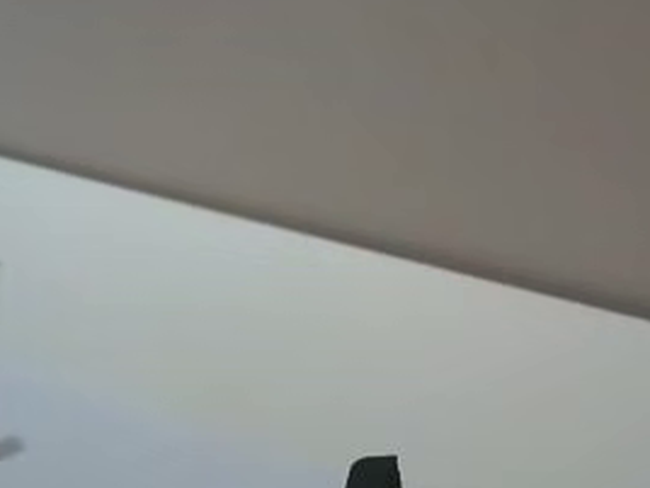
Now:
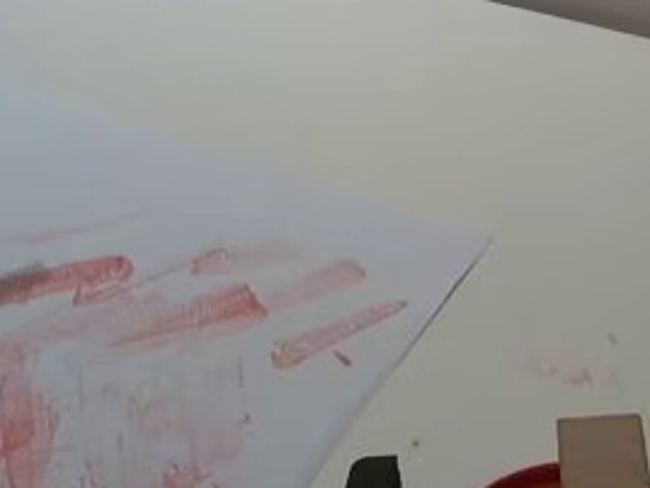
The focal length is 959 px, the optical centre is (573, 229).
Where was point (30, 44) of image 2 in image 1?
[65, 332]
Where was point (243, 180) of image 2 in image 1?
[272, 473]
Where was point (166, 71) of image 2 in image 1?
[193, 358]
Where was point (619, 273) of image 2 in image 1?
out of view
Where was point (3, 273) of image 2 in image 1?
out of view
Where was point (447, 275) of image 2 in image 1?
out of view
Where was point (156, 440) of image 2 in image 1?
out of view
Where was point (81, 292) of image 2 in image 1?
out of view
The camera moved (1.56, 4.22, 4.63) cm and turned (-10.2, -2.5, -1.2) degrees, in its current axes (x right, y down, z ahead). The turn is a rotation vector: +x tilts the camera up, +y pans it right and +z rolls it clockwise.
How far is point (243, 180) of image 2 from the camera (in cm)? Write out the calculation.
Match in image 1: (272, 473)
Lens distortion: small
Corrected for the turn = (272, 473) rotated by (10.2, 2.5, 1.2) degrees = (322, 290)
Parallax in y = 290 − 180 = 110 px
Pixels from centre = 290 − 229 = 61 px
Depth = (focal length × move down − pixels from centre × move ahead) / parallax = (959 × 4.22 − 61 × 4.63) / 110 = (4046.98 − 282.43) / 110 = 3764.55 / 110 = 34.2 cm
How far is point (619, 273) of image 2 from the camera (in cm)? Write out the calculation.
Match in image 1: out of view, so can't triangulate
Depth by eye ≈ 30.1 cm
